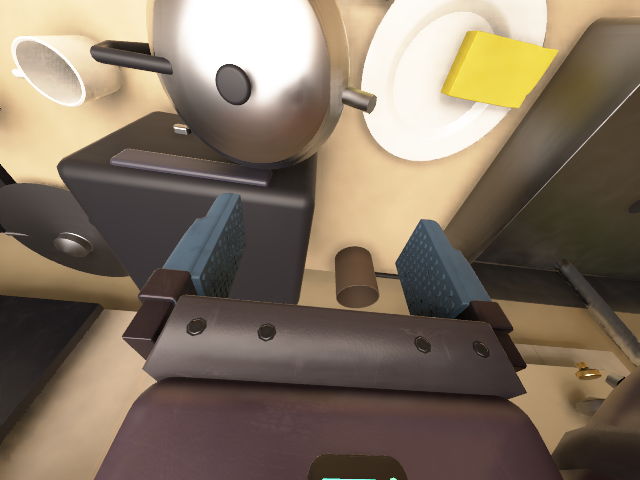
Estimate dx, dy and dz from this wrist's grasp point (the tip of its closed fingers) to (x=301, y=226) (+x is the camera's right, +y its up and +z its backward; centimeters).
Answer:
(-2.9, 1.4, -16.9)

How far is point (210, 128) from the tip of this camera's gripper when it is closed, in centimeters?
18.0

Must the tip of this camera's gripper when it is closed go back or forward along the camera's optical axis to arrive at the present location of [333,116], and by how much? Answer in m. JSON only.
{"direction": "forward", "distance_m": 0.099}

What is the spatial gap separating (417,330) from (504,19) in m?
0.46

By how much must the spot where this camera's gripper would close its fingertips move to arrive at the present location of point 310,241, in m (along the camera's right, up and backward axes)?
(-0.031, -0.008, -0.493)

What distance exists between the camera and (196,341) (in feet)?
0.18

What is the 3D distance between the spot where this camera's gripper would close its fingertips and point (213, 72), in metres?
0.18

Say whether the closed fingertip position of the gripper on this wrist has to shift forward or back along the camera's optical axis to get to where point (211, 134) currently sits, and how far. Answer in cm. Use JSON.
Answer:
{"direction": "forward", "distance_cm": 10.0}

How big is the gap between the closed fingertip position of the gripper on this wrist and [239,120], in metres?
0.16

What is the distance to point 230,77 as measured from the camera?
0.18m

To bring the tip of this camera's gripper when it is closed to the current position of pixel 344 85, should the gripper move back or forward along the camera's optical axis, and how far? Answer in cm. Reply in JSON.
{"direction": "forward", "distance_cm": 8.5}

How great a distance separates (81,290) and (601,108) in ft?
5.50

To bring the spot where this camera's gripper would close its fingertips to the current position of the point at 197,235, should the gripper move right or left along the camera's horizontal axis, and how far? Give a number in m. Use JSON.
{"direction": "left", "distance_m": 0.052}

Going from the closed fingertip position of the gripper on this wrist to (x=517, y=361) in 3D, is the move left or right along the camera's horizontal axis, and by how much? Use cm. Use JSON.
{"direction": "right", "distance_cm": 5.8}

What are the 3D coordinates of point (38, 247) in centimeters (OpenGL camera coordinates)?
(-77.9, -2.1, -62.7)

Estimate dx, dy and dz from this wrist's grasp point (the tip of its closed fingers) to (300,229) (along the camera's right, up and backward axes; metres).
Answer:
(-0.031, 0.010, -0.172)

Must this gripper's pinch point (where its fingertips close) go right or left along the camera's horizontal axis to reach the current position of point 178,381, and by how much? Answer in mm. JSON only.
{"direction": "left", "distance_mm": 36}

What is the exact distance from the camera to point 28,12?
32.0 cm

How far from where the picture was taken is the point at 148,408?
45mm

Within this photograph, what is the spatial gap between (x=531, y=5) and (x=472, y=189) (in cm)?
29.2
